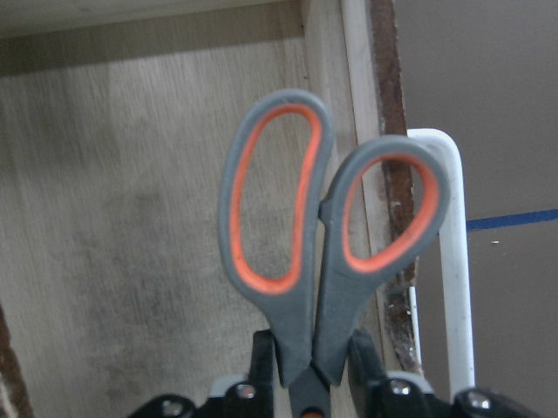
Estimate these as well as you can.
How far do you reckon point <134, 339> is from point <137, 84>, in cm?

13.3

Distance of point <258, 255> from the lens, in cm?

21.8

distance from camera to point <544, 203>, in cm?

34.9

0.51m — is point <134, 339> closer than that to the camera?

Yep.

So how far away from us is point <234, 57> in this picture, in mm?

200

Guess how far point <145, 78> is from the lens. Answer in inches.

7.8

